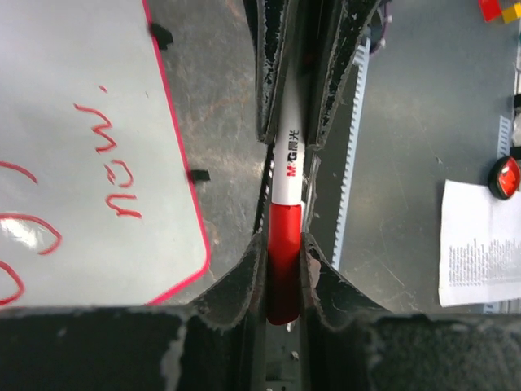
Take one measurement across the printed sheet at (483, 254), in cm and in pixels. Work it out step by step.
Physical size ≈ 21.5 cm
Endpoints: (481, 303), (487, 187)
Size in pixels = √((487 − 481)² + (303 − 187)²) = 116 px
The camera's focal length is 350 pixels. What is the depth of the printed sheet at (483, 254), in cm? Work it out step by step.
Depth = focal length × physical size ÷ size in pixels = 350 × 21.5 ÷ 116 = 64.9 cm
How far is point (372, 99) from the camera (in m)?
0.53
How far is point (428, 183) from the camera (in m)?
0.58
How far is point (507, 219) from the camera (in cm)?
68.9
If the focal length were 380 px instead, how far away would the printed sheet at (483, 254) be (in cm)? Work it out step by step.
Depth = focal length × physical size ÷ size in pixels = 380 × 21.5 ÷ 116 = 70.4 cm
